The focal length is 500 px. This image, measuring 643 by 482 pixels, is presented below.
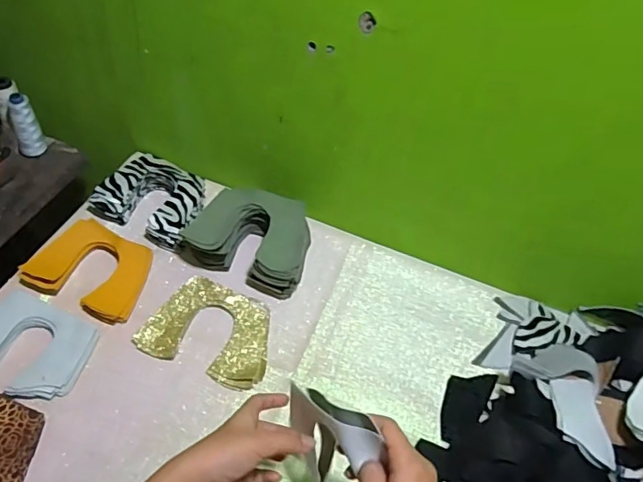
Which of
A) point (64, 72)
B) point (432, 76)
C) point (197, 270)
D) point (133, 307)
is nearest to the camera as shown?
point (432, 76)

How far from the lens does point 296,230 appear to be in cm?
73.5

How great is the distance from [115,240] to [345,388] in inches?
15.15

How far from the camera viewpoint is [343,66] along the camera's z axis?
64.0 centimetres

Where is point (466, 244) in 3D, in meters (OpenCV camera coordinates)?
(0.214, 0.006, 0.804)

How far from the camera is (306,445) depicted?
43.4cm

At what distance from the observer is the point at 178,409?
60.6 centimetres

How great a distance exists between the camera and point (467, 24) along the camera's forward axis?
0.56m

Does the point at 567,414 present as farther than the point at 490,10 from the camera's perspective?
Yes

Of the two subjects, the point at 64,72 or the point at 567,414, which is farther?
the point at 64,72

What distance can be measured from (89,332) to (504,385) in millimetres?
546

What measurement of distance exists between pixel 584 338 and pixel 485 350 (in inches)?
5.41

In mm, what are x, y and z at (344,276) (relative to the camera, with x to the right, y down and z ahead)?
(32, 54, 781)

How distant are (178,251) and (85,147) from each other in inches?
15.36

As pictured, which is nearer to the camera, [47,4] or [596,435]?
[596,435]

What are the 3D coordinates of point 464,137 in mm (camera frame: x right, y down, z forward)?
(172, -127, 653)

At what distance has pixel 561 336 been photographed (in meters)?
0.75

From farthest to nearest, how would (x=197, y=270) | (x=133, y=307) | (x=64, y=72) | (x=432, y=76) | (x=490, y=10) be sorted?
(x=64, y=72) → (x=197, y=270) → (x=133, y=307) → (x=432, y=76) → (x=490, y=10)

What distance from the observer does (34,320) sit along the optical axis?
0.62 meters

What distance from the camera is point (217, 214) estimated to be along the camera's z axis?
0.73 metres

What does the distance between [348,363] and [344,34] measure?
0.42 metres

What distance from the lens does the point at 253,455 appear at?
0.41 m

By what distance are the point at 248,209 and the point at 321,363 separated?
248 millimetres
